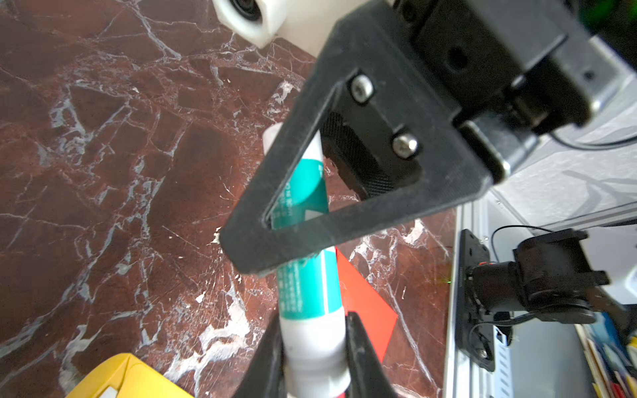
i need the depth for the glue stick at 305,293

~7 cm

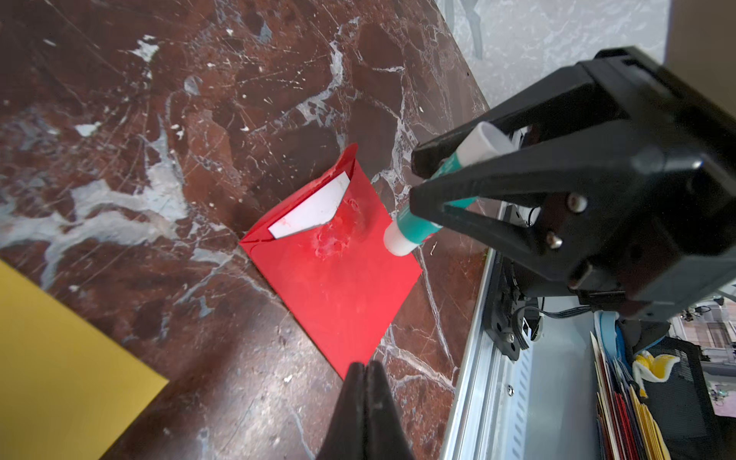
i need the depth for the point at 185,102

~14 cm

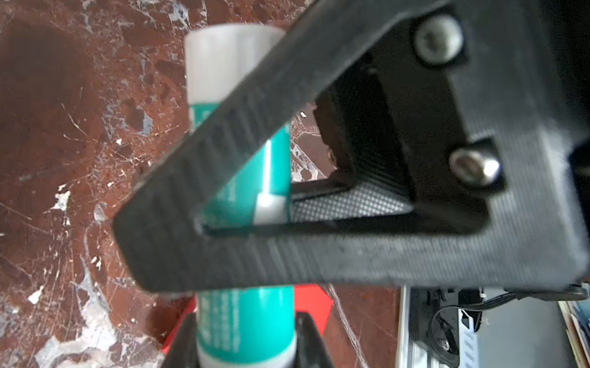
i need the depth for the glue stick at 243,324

~7 cm

